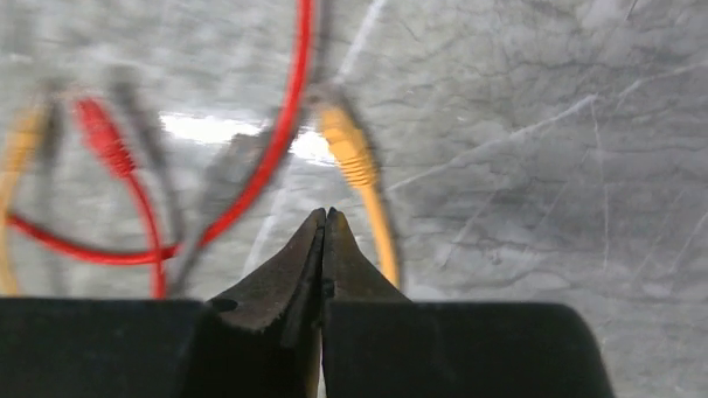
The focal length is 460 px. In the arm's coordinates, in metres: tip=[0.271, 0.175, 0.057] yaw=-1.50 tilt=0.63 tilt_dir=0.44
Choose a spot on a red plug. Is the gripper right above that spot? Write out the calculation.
Red plug: at (104, 140)
Going straight down, the gripper lands at: (355, 182)
Offset right in the image ≈ -0.105 m
Offset up in the image ≈ 0.014 m
Image right, in the arm's axes = (cos(yaw), sin(yaw)) = (cos(-1.50), sin(-1.50)) = (0.071, -0.997)
Image up, in the arm's axes = (-sin(yaw), cos(yaw)) = (0.997, 0.071)
Move = offset right × image right + offset up × image up = -0.105 × (0.071, -0.997) + 0.014 × (0.997, 0.071) = (0.007, 0.106) m
New position = tip + move = (0.271, 0.175) + (0.007, 0.106) = (0.278, 0.281) m
Length of the move = √(0.007² + 0.106²) = 0.106 m
Lined up (within 0.02 m)? 0.106 ≥ 0.02, so no
